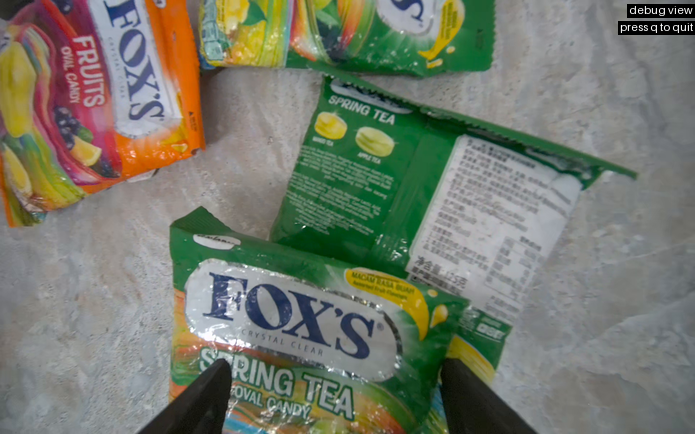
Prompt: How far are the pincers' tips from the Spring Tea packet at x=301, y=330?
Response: 2.0 cm

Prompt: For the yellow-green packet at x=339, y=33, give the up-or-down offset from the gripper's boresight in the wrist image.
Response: Up 11.7 cm

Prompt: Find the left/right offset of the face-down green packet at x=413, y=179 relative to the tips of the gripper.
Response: Right 3.6 cm

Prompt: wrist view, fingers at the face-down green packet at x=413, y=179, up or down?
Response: Up

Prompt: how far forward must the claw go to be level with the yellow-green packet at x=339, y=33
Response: 9.3 cm

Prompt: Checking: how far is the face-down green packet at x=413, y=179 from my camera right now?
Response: 10.7 cm

